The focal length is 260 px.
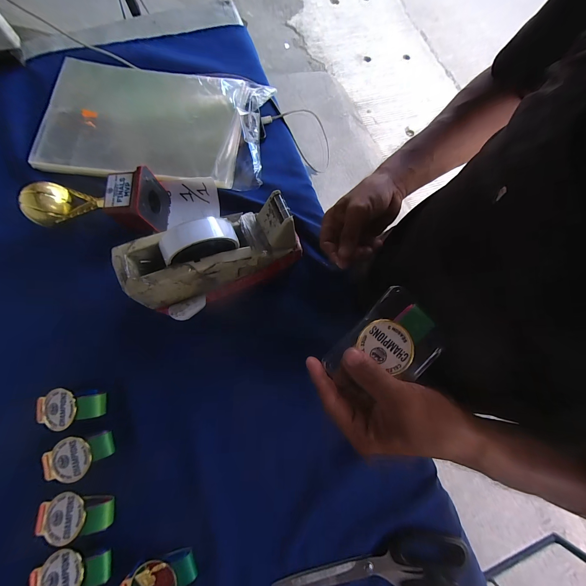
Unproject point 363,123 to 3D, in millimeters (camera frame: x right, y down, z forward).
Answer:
(455, -1095, 1660)

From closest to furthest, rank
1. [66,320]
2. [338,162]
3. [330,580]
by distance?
[330,580] < [66,320] < [338,162]

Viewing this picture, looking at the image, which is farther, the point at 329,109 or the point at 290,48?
the point at 290,48

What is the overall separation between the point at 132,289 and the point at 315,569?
0.380 meters

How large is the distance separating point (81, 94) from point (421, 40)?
245.9 centimetres

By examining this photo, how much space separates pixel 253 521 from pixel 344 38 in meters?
2.523

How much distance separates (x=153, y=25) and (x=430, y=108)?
190.1 centimetres

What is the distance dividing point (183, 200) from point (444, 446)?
0.441m

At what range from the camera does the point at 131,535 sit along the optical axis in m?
0.299

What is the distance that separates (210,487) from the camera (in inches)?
12.98

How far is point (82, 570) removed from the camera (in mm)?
283

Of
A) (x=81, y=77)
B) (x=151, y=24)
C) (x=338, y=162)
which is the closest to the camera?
(x=81, y=77)

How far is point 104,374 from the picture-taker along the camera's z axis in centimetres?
36.2

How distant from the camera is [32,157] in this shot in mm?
395

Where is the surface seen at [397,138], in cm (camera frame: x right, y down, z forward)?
(68.3, -101.4, 168.5)

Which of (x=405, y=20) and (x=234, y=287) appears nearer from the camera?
(x=234, y=287)

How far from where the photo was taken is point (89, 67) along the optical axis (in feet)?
1.387

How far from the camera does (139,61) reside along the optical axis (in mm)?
435

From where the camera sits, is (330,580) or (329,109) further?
(329,109)

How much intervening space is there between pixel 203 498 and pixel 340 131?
5.558 feet

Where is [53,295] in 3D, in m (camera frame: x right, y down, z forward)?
(-0.344, 0.004, 0.370)

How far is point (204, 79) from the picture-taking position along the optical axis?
0.436 metres

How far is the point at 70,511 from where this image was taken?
291 millimetres
